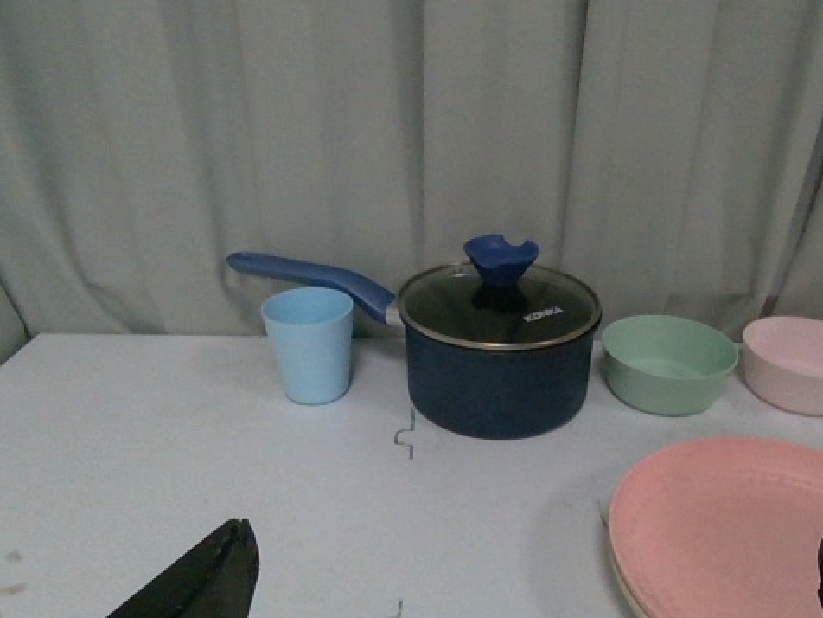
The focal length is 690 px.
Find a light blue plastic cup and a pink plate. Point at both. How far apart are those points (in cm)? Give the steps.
Light blue plastic cup: pixel (310, 378), depth ≈ 57.9 cm
Pink plate: pixel (716, 521), depth ≈ 46.4 cm
Offset in the image plane ≈ 31.4 cm
Depth offset = 57.9 − 46.4 = 11.5 cm
Distance = √(offset in the image plane² + depth offset²) = √(31.4² + 11.5²) = 33.4 cm
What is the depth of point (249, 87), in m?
0.547
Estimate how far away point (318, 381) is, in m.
0.583
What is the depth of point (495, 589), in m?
0.423
